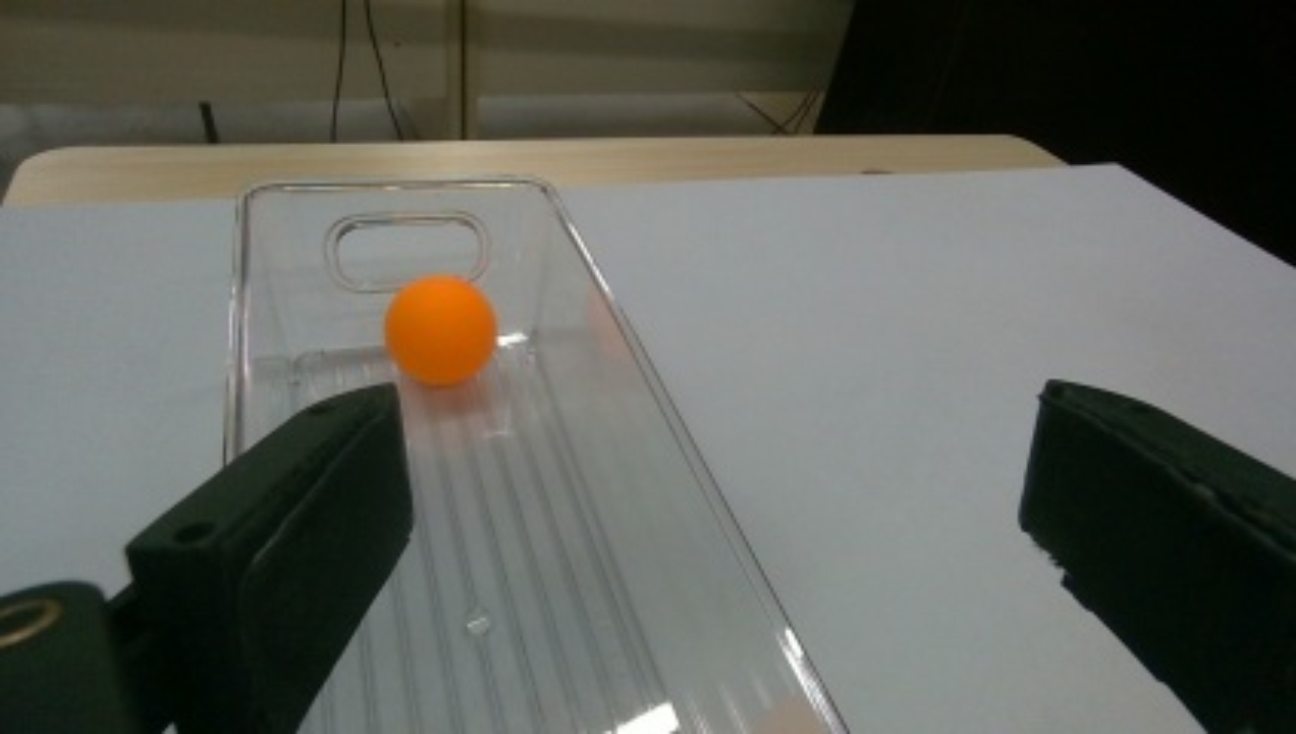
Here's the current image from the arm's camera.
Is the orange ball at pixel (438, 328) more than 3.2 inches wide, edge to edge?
Nope
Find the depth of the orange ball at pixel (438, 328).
The orange ball at pixel (438, 328) sits about 9.0 inches away.
